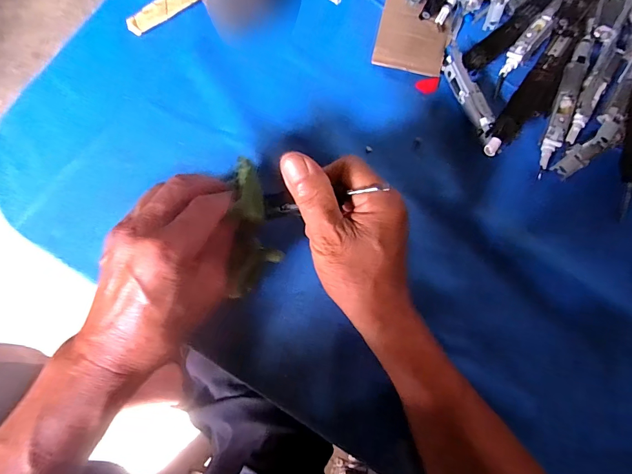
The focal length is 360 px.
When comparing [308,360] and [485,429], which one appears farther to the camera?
[308,360]

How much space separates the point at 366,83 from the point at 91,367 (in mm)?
314

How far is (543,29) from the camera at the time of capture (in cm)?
32.1

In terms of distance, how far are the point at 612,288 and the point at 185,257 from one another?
1.104 ft

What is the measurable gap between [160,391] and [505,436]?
0.67 metres

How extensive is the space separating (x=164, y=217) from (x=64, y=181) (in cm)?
16.7

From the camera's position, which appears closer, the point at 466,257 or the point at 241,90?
the point at 466,257

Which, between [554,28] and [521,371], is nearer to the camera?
[521,371]

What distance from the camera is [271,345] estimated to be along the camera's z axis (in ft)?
0.98

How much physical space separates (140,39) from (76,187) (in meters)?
0.16

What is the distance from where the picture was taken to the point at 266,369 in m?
0.29

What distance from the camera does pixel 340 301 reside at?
25.0 cm

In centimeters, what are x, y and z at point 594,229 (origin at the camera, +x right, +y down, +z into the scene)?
(23.9, -0.6, 29.5)

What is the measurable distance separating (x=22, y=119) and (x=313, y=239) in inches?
12.13

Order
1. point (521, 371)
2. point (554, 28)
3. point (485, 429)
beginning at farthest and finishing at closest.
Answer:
point (554, 28) → point (521, 371) → point (485, 429)

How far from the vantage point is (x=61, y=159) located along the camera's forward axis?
1.133ft

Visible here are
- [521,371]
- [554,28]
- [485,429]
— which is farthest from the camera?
[554,28]

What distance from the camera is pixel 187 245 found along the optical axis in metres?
0.23

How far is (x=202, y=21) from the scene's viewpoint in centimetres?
36.8

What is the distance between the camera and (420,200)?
1.047ft

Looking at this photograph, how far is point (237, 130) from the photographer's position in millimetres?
344

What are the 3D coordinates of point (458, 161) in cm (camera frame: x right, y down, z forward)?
(13.2, -7.0, 32.7)

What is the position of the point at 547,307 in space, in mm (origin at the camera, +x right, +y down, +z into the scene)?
(191, 58, 286)
